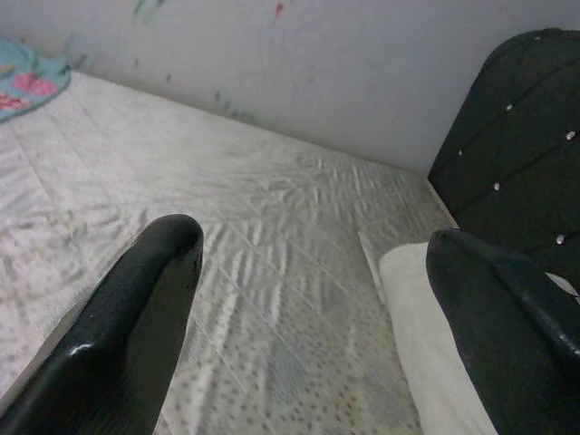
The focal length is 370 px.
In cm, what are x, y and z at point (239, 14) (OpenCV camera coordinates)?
(-17.8, -65.4, 118.1)

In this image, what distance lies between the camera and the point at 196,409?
16.68 inches

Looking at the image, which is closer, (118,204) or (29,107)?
(118,204)

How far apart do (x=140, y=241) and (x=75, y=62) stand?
4.996 feet

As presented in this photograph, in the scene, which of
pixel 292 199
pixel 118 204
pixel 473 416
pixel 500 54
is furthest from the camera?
pixel 500 54

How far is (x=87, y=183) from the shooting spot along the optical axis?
28.92 inches

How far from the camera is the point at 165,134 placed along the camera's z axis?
1.034 meters

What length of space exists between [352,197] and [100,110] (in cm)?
76.6

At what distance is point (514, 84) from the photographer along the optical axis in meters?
0.976

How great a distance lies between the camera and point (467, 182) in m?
1.073

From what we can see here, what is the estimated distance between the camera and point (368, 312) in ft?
2.154

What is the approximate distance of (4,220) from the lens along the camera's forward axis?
588 mm

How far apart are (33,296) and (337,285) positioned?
477 mm

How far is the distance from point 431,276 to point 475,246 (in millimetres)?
22

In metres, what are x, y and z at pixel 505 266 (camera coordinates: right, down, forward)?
(0.042, 0.010, 0.074)

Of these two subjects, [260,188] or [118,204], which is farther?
[260,188]

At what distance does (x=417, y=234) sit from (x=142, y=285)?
37.42 inches

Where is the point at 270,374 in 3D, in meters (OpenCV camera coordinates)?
(-0.032, 0.210, 0.491)

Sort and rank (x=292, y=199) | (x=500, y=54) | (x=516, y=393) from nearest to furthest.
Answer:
(x=516, y=393) < (x=292, y=199) < (x=500, y=54)

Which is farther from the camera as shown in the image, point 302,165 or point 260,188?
point 302,165

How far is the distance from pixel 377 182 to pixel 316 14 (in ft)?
1.856

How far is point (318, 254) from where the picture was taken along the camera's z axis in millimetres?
757

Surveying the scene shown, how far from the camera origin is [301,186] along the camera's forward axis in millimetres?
998
